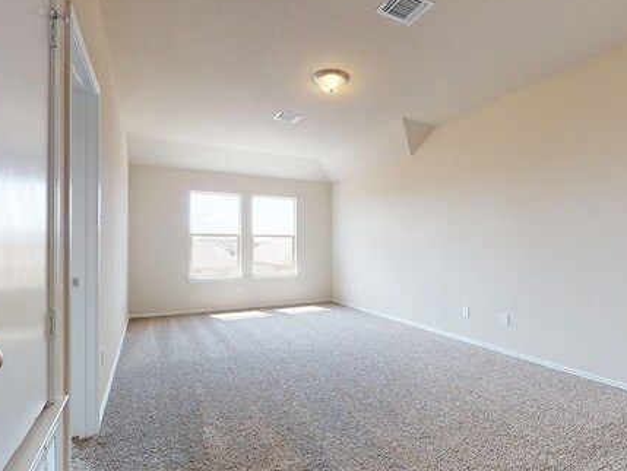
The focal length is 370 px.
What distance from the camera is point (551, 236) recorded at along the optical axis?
3324mm

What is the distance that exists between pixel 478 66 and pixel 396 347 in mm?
2847

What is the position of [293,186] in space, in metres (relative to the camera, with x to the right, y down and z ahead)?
(-0.36, -0.90, 6.94)

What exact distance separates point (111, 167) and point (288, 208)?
403 centimetres

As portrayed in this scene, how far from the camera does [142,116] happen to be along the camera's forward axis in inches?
176

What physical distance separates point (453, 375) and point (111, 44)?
3.81 metres

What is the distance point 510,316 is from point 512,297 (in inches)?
7.6

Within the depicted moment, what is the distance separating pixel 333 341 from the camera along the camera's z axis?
4.25 m

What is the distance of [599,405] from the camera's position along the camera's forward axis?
8.05 feet

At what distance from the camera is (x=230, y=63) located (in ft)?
10.6

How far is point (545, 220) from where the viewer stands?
3377 millimetres

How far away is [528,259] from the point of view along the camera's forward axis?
11.6 ft

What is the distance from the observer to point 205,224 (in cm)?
636

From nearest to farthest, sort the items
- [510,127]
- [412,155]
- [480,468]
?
1. [480,468]
2. [510,127]
3. [412,155]

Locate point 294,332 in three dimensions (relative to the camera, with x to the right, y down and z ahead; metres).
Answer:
(-0.23, 1.23, 4.70)

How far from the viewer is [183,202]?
6146 mm

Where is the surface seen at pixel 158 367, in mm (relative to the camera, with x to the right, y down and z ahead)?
(-1380, 1190, 3394)

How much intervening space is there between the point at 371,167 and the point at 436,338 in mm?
2779

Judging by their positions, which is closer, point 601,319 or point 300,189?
point 601,319

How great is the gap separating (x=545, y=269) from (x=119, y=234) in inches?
164

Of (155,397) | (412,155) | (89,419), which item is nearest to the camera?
(89,419)

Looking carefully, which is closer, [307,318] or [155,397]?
[155,397]
